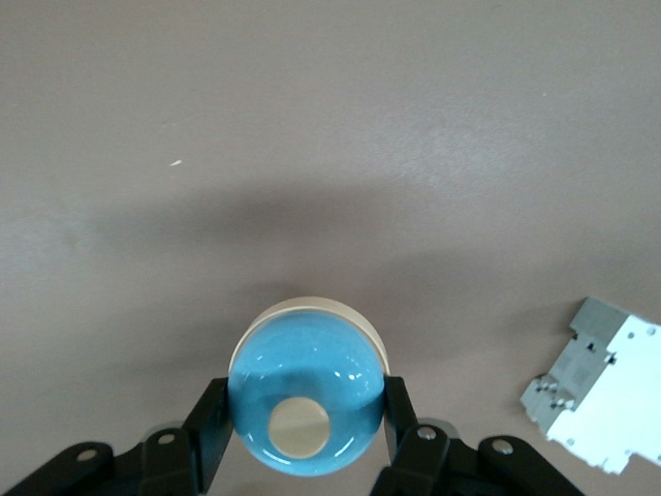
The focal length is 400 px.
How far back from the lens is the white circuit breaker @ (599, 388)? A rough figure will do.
Roughly 0.19 meters from the viewpoint.
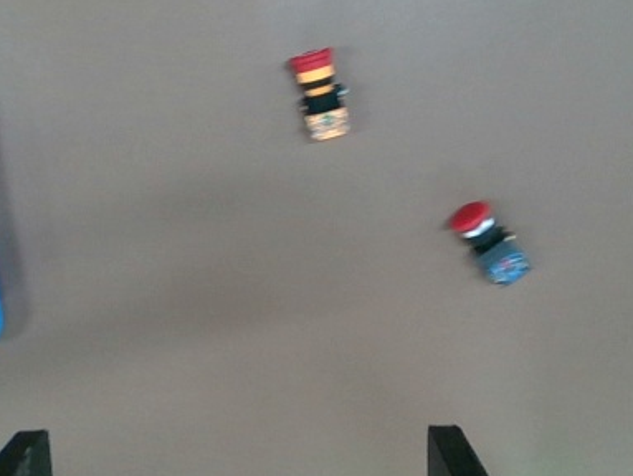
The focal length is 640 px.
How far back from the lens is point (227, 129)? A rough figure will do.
Roughly 0.58 meters from the viewpoint.
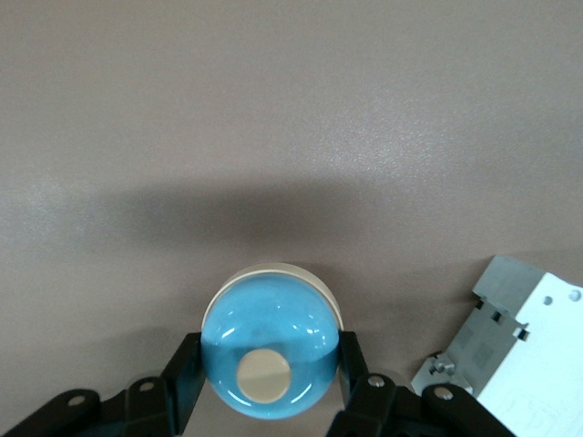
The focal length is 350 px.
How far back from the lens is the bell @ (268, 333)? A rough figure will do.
Roughly 0.13 meters from the viewpoint.
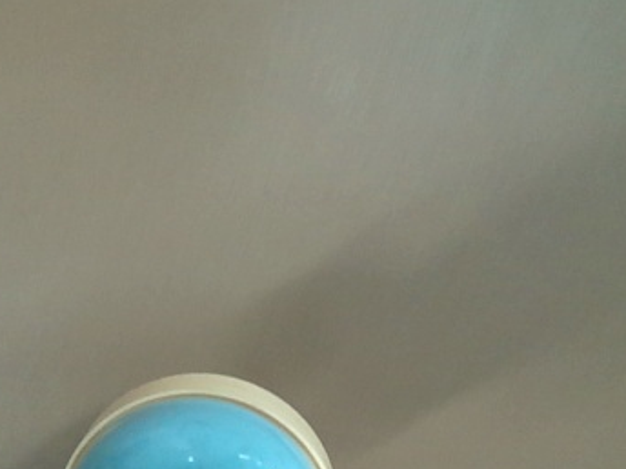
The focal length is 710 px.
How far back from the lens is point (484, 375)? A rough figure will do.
Roughly 0.25 meters from the viewpoint.
